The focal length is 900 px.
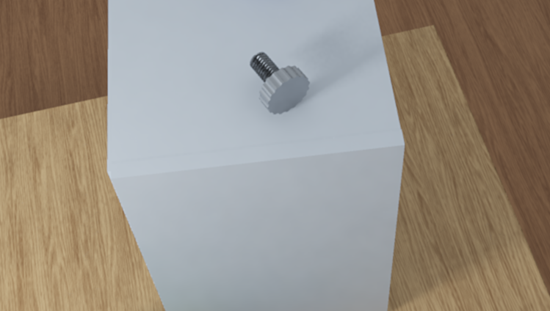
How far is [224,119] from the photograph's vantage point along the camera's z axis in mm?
868

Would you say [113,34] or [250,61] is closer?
[250,61]

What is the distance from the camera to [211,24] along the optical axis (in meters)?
0.93

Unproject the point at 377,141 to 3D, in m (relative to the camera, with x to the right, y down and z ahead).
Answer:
(0.095, -0.013, 0.842)

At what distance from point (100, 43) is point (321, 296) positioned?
4.695 feet

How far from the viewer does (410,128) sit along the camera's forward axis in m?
1.33

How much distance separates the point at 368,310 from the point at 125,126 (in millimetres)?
454

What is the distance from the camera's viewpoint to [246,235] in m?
0.96

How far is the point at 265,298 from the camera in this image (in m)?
1.10

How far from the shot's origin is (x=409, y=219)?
1250 mm

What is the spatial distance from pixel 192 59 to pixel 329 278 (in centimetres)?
32.5

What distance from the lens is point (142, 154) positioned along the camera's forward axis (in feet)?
2.79

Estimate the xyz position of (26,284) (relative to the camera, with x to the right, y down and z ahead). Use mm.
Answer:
(-340, 176, 1234)

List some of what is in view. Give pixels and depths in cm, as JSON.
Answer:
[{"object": "bolt", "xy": [279, 84], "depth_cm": 82.9}]

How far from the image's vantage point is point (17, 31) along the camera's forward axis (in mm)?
2403

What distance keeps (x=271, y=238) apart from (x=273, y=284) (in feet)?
0.38

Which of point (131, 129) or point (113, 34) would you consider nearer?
point (131, 129)
